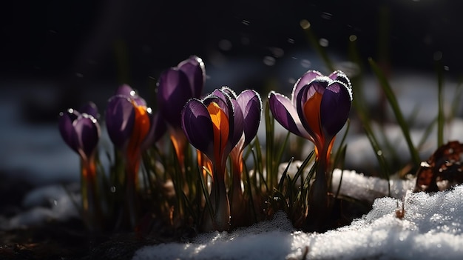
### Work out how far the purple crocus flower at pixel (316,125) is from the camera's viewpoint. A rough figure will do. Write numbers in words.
twenty-one inches

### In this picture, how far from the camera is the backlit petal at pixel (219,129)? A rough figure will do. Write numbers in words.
twenty-one inches

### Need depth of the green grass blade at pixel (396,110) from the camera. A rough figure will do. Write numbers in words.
twenty-six inches

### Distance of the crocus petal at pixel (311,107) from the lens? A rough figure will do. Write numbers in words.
twenty-one inches

